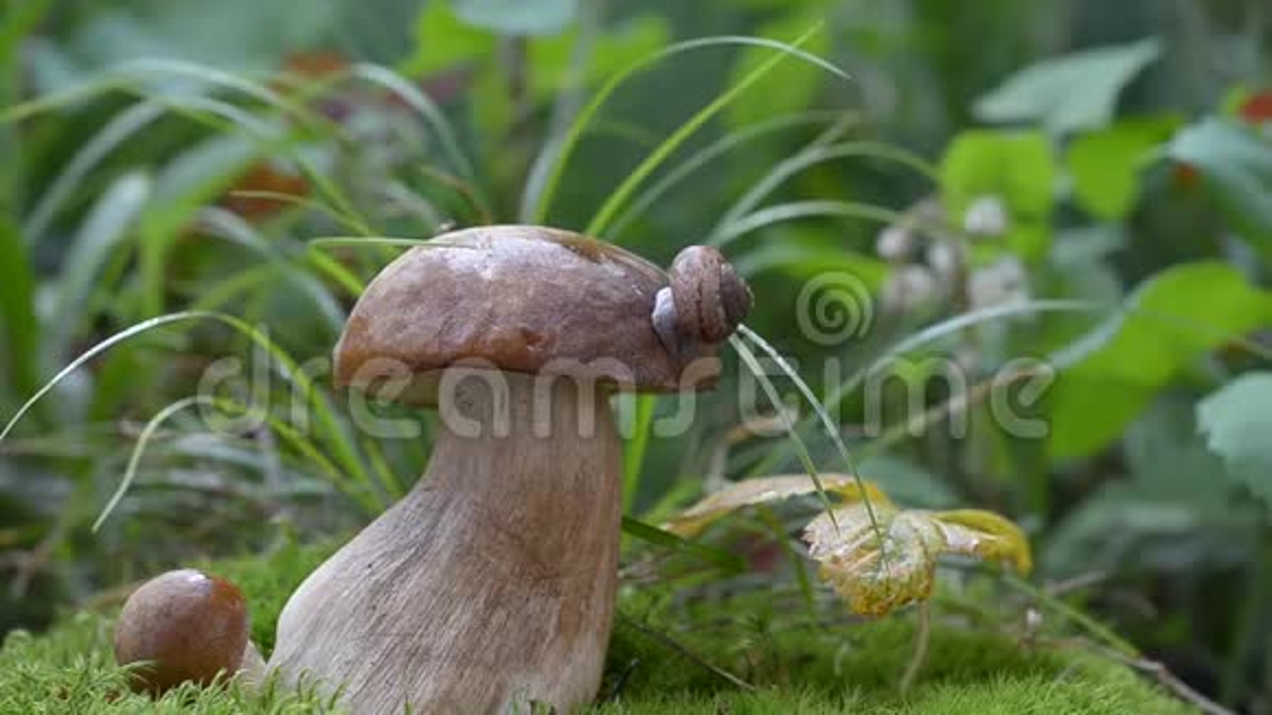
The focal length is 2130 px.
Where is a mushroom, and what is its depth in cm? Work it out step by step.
Location: (185, 632)
Opposite edges: (115, 639), (246, 626)
Apparent span = sqrt((246 - 115)^2 + (639 - 626)^2) = 132 px
Actual span: about 2.9 cm
Distance = focal length * actual span / apparent span = 2130 * 2.9 / 132 = 46.8 cm
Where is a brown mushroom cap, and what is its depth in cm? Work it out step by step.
Location: (516, 314)
Opposite edges: (354, 310), (709, 349)
Apparent span = sqrt((709 - 354)^2 + (349 - 310)^2) = 357 px
Actual span: about 7.9 cm
Distance = focal length * actual span / apparent span = 2130 * 7.9 / 357 = 47.1 cm
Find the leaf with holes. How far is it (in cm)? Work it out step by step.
Location: (904, 551)
Opposite edges: (816, 560), (1025, 538)
Apparent span = sqrt((1025 - 816)^2 + (560 - 538)^2) = 210 px
Actual span: about 4.9 cm
Distance = focal length * actual span / apparent span = 2130 * 4.9 / 210 = 49.7 cm
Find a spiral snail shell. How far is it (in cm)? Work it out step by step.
Location: (698, 301)
Opposite edges: (676, 354), (720, 253)
Apparent span = sqrt((720 - 676)^2 + (354 - 253)^2) = 110 px
Actual span: about 2.4 cm
Distance = focal length * actual span / apparent span = 2130 * 2.4 / 110 = 46.5 cm
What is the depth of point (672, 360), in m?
0.478
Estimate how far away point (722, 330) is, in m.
0.477
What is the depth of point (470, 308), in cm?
46.4
